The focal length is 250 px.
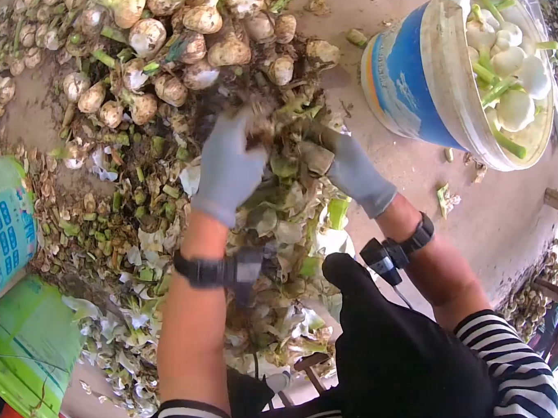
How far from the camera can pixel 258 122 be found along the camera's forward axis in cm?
29.4

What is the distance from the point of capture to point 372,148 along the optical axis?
439 millimetres

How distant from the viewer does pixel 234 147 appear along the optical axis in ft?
0.88

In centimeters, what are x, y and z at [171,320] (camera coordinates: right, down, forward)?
(-12.4, 12.9, 24.8)

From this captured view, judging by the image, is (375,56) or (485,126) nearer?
(485,126)

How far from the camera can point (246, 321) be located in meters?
0.38

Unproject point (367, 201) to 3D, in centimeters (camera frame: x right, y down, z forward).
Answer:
(10.3, -0.8, 28.0)

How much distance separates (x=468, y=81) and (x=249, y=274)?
307 mm

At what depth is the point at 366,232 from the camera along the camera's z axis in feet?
1.61

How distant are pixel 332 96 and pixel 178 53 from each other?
0.26 metres

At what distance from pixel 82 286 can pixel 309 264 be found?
1.767 feet

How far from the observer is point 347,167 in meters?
0.28

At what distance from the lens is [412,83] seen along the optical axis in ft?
0.81

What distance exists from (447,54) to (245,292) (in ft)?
1.35

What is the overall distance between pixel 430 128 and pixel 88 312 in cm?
77.1

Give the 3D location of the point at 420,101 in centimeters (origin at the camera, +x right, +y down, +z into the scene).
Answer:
(17.3, -13.1, 25.1)

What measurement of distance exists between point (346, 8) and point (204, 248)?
0.46m

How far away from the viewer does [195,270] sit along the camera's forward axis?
25.6 centimetres

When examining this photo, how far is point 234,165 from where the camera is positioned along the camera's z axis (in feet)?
0.89
